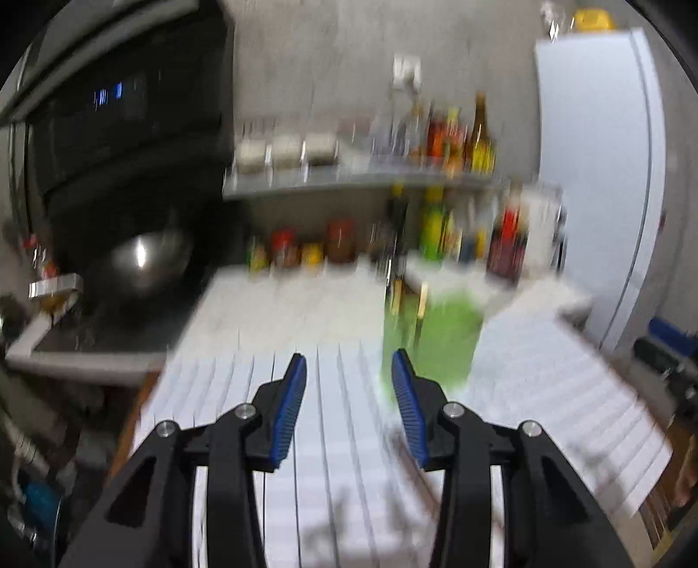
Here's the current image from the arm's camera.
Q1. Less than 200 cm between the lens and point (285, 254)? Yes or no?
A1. Yes

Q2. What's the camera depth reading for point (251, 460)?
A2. 6.1 cm

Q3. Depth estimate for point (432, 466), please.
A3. 6.4 cm

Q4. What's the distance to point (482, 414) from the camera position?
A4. 34.0 cm

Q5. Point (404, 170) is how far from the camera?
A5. 65.4 cm

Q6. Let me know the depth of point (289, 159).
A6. 62.4 cm

